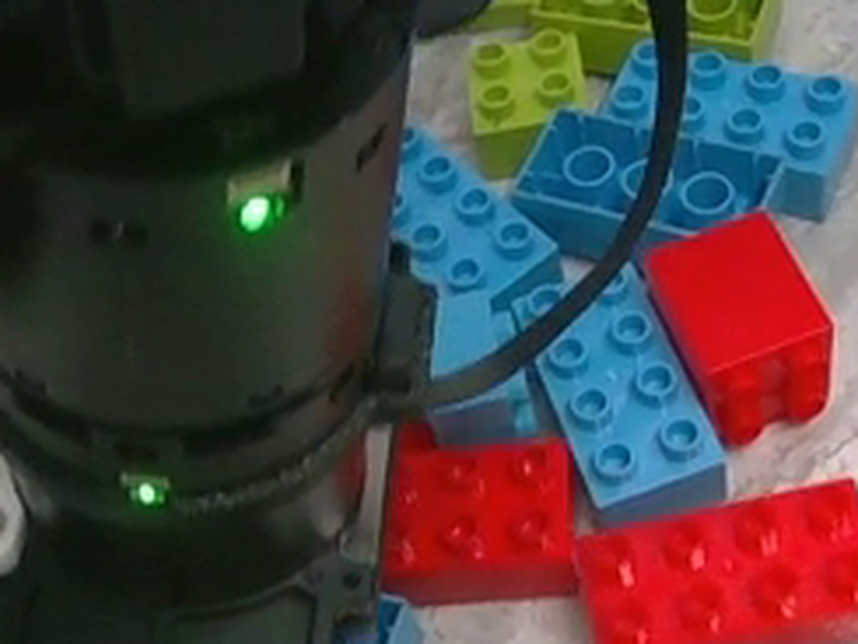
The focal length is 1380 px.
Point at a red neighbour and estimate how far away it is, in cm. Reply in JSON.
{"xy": [751, 327], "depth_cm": 31.1}
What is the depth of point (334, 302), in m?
0.168
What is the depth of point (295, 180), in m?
0.142
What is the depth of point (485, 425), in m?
0.323
